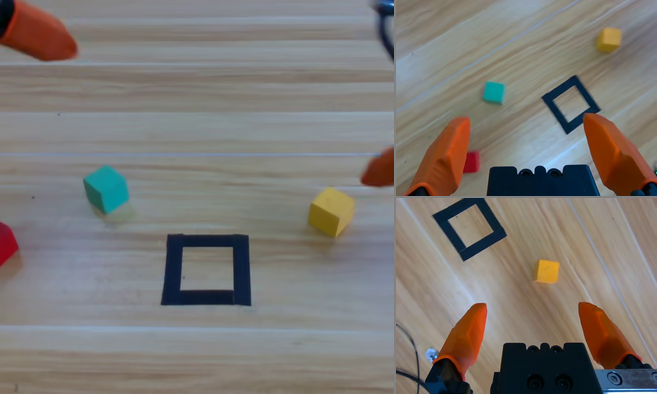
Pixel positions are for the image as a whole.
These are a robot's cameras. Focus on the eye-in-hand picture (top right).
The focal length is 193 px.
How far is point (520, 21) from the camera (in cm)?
46.7
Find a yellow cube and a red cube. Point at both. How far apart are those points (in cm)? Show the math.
Yellow cube: at (608, 40), depth ≈ 42.5 cm
Red cube: at (470, 162), depth ≈ 38.4 cm
Gap across the image ≈ 39.7 cm
Depth gap = 42.5 − 38.4 = 4.1 cm
Total distance = √(gap across the image² + depth gap²) = √(39.7² + 4.1²) = 39.9 cm
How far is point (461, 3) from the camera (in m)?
0.468
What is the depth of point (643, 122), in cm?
44.2
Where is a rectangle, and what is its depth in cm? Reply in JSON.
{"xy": [556, 114], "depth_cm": 43.7}
